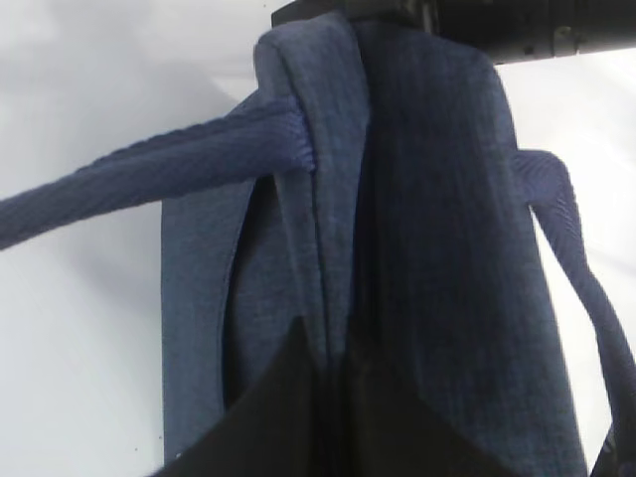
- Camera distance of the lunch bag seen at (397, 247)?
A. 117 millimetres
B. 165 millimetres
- A
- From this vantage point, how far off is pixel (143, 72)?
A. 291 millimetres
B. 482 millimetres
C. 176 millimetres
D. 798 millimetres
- A
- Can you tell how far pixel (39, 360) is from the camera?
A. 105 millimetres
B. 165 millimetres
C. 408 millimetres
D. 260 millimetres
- D
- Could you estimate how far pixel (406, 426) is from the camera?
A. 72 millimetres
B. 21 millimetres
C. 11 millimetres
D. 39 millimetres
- A
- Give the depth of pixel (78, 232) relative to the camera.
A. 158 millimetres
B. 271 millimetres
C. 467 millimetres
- B
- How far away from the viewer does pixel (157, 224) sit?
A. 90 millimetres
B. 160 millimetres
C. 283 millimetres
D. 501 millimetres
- C
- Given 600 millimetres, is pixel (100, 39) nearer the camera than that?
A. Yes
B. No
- A
